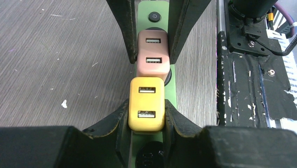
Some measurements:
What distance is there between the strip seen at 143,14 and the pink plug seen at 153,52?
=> 10.3 cm.
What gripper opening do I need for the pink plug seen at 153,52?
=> 2.4 cm.
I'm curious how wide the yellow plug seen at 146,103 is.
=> 2.5 cm.
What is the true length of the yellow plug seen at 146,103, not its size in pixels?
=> 4.0 cm.
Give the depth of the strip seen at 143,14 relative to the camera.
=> 19.8 cm.
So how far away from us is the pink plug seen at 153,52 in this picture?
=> 12.0 cm.
